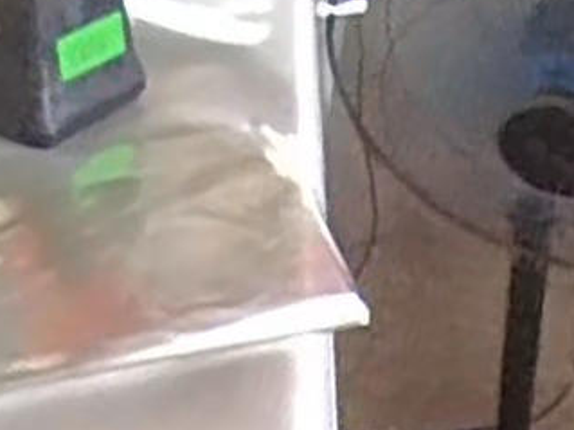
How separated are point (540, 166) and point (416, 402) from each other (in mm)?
711

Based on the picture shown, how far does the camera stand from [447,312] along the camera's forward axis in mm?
1651

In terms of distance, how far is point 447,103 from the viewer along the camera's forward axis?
104.3 cm

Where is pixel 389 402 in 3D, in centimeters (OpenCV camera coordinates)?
(12.4, 22.5, 162.2)

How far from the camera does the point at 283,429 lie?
1.629 ft

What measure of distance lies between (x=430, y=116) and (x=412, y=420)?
0.643 meters

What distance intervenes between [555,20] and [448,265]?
2.484 ft

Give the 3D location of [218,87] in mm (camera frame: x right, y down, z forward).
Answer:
(-34, -66, 697)

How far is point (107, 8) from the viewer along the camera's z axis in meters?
0.658

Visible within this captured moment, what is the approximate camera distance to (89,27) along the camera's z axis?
2.141 ft

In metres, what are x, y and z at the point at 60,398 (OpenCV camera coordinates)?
(-0.081, 0.066, 0.506)

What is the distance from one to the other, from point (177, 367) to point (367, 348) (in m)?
1.136

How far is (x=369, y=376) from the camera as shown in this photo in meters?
1.638

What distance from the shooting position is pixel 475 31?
0.966 metres

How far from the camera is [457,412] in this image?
5.284ft

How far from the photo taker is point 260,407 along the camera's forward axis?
1.644ft
